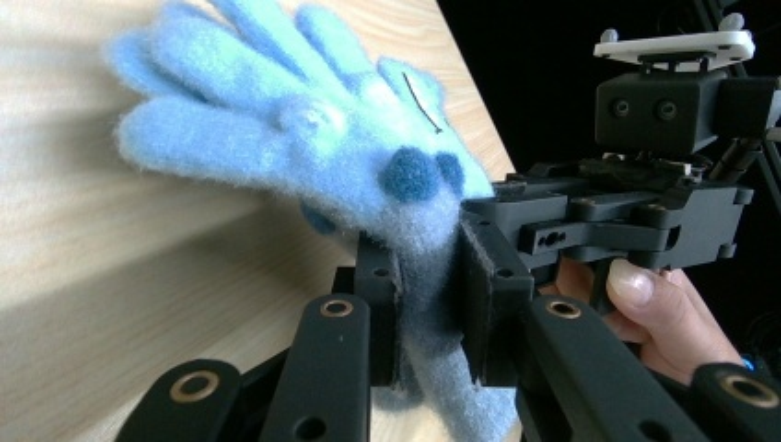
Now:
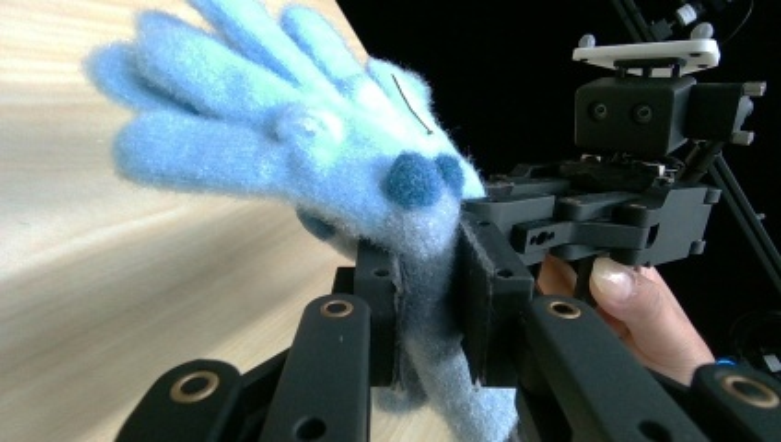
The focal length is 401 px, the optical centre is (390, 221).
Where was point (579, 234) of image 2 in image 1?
moved
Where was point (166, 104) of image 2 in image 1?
moved
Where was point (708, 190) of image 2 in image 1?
moved
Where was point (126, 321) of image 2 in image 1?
[95, 204]
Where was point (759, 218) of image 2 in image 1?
out of view
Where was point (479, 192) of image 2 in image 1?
moved
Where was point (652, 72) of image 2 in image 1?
moved
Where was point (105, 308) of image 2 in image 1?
[59, 175]
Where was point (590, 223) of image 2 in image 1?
moved
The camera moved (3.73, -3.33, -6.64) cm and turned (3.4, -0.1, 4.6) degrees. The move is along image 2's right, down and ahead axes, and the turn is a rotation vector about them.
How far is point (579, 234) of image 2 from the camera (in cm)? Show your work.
In image 1: it moved, so can't triangulate
Depth ≈ 13.4 cm
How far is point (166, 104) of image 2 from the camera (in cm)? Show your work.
In image 1: it moved, so can't triangulate
Depth ≈ 8.1 cm
